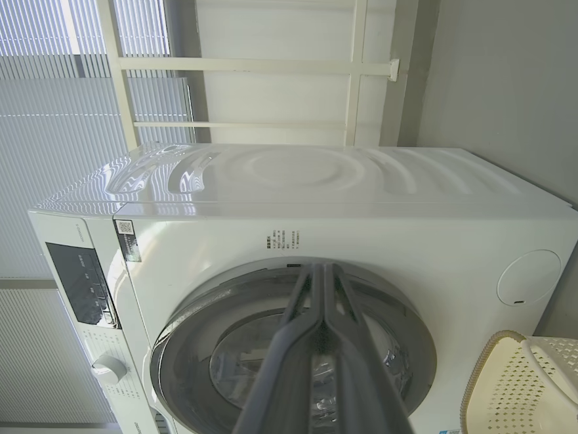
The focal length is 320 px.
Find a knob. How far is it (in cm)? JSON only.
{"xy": [107, 371], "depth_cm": 53.4}
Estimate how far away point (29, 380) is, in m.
1.720
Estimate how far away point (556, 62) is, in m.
0.541
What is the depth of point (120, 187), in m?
0.497
